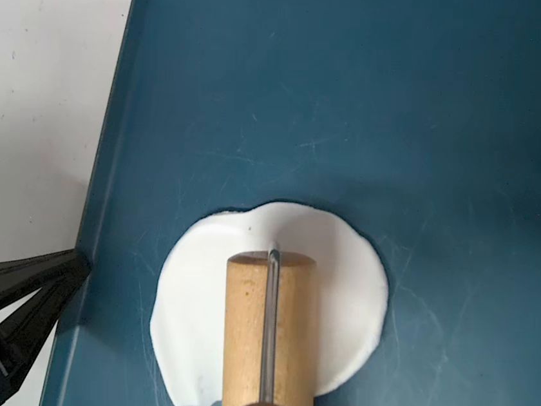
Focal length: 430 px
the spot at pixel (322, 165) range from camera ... 8.2 inches
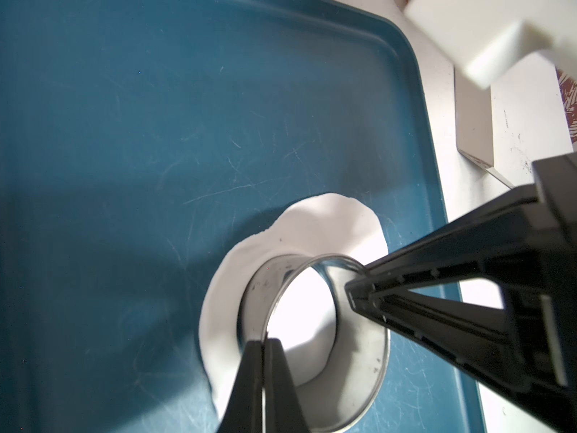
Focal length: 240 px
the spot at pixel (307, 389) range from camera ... 5.0 inches
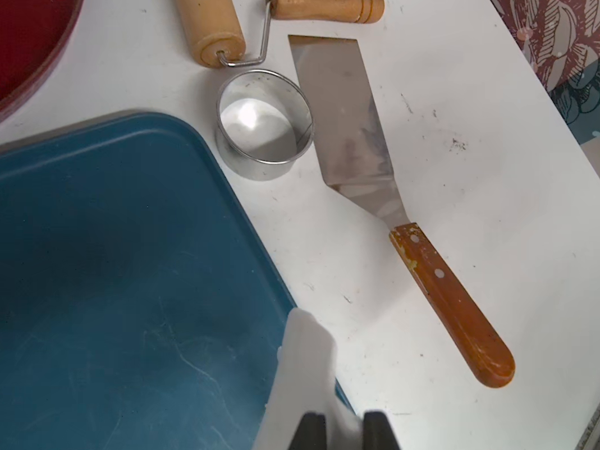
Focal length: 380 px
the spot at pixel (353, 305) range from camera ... 11.5 inches
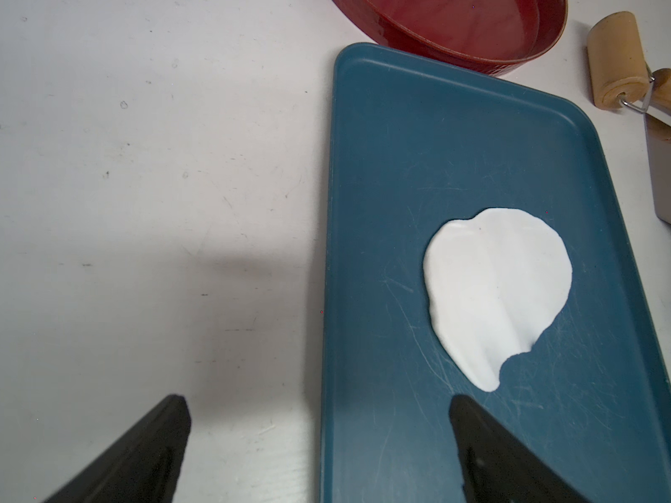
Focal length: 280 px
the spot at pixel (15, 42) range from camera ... 6.5 inches
